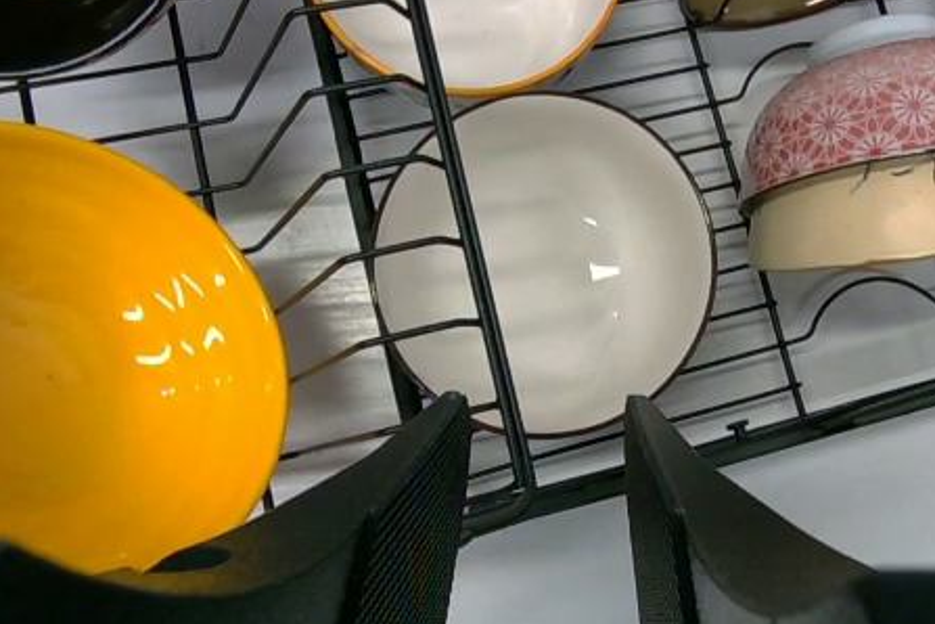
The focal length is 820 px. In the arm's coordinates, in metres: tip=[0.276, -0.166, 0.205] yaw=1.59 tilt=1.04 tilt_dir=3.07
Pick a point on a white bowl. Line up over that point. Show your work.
White bowl: at (590, 214)
Spot straight below the gripper: (512, 419)
Offset right in the image ≈ 0.034 m
Offset up in the image ≈ 0.078 m
Image right, in the arm's axes = (cos(yaw), sin(yaw)) = (cos(1.59), sin(1.59)) = (-0.019, 1.000)
Image up, in the arm's axes = (-sin(yaw), cos(yaw)) = (-1.000, -0.019)
Move = offset right × image right + offset up × image up = 0.034 × (-0.019, 1.000) + 0.078 × (-1.000, -0.019) = (-0.079, 0.033) m
Goal = tip + move = (0.276, -0.166) + (-0.079, 0.033) = (0.197, -0.133) m
Length of the move = √((-0.079)² + 0.033²) = 0.086 m
Already lined up (within 0.02 m)? 0.086 ≥ 0.02, so no
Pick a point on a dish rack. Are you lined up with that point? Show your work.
Dish rack: at (237, 99)
Spot straight below the gripper: (512, 419)
Offset right in the image ≈ -0.110 m
Offset up in the image ≈ 0.135 m
Image right, in the arm's axes = (cos(yaw), sin(yaw)) = (cos(1.59), sin(1.59)) = (-0.019, 1.000)
Image up, in the arm's axes = (-sin(yaw), cos(yaw)) = (-1.000, -0.019)
Move = offset right × image right + offset up × image up = -0.110 × (-0.019, 1.000) + 0.135 × (-1.000, -0.019) = (-0.133, -0.113) m
Goal = tip + move = (0.276, -0.166) + (-0.133, -0.113) = (0.143, -0.279) m
Length of the move = √((-0.133)² + (-0.113)²) = 0.175 m
Lined up (within 0.02 m)? 0.175 ≥ 0.02, so no
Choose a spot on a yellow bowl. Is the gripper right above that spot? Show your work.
Yellow bowl: at (99, 361)
Spot straight below the gripper: (512, 419)
Offset right in the image ≈ -0.117 m
Offset up in the image ≈ 0.014 m
Image right, in the arm's axes = (cos(yaw), sin(yaw)) = (cos(1.59), sin(1.59)) = (-0.019, 1.000)
Image up, in the arm's axes = (-sin(yaw), cos(yaw)) = (-1.000, -0.019)
Move = offset right × image right + offset up × image up = -0.117 × (-0.019, 1.000) + 0.014 × (-1.000, -0.019) = (-0.012, -0.117) m
Goal = tip + move = (0.276, -0.166) + (-0.012, -0.117) = (0.264, -0.283) m
Length of the move = √((-0.012)² + (-0.117)²) = 0.118 m
Lined up (within 0.02 m)? 0.118 ≥ 0.02, so no
